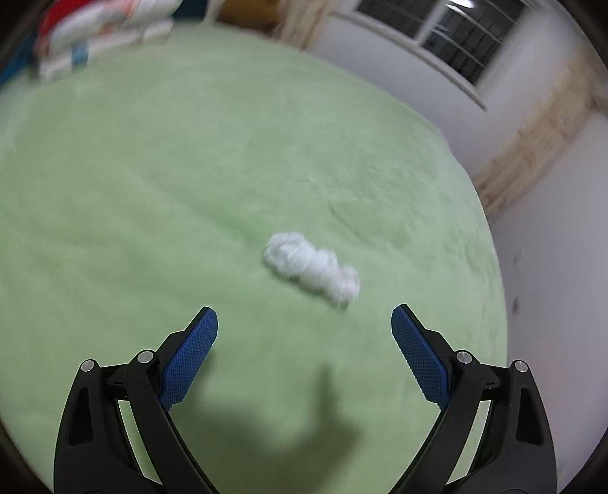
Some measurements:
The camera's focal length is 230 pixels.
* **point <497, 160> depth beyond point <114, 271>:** 1.22 m
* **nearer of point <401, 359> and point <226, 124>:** point <401, 359>
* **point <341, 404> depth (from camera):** 0.15 m
